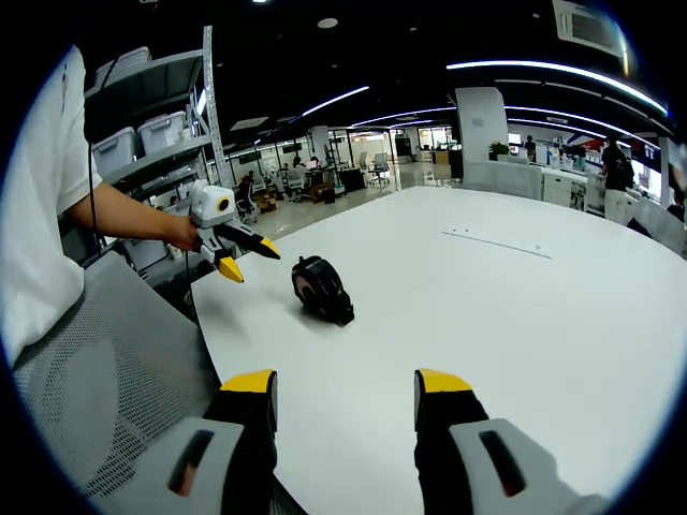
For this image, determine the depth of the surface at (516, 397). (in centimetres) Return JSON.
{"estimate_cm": 15.6}
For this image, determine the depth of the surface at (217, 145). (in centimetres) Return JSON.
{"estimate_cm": 83.5}
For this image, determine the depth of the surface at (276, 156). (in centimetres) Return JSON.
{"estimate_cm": 505.8}
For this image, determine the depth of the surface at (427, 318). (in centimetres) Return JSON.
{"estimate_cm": 29.9}
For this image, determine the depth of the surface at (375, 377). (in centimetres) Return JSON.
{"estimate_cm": 23.2}
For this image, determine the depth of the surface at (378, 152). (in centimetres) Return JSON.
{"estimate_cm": 515.4}
